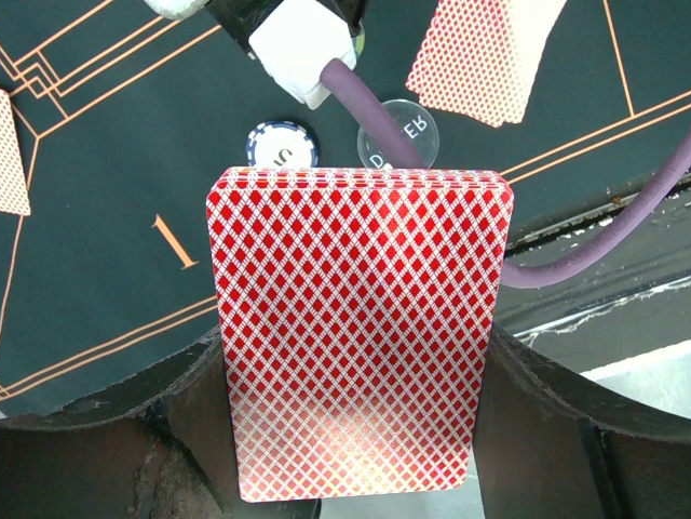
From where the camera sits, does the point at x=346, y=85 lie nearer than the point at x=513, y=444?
No
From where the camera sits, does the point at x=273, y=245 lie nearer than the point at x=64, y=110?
Yes
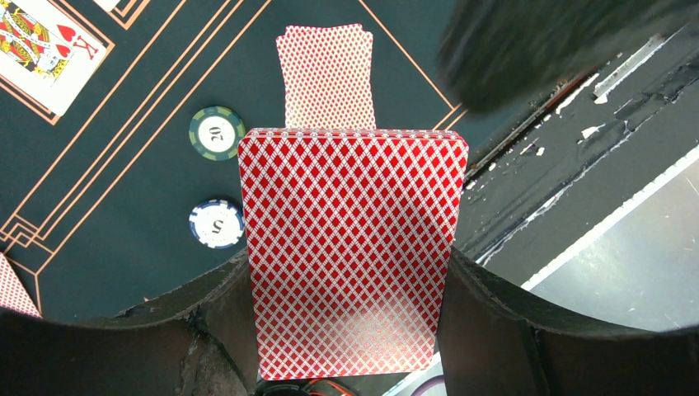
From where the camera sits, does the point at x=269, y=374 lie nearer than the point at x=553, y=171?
Yes
